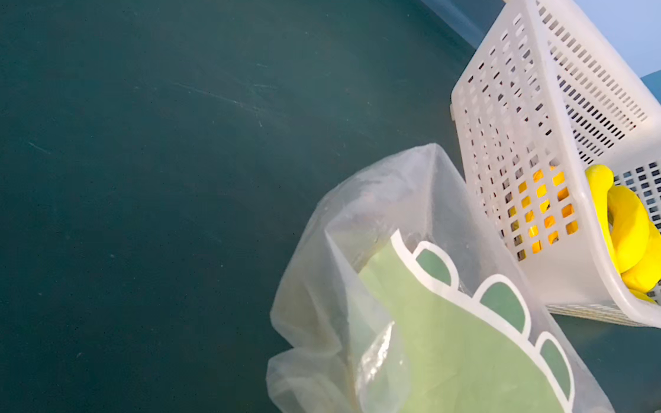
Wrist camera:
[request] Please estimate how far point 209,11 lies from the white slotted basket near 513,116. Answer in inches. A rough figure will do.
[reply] 8
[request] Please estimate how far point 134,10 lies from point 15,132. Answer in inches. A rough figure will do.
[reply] 3
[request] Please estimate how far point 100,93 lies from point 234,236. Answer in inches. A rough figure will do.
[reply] 3
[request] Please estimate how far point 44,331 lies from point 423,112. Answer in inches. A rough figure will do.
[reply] 10
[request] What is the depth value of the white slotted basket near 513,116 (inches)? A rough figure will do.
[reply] 10
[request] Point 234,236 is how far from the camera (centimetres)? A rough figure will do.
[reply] 20
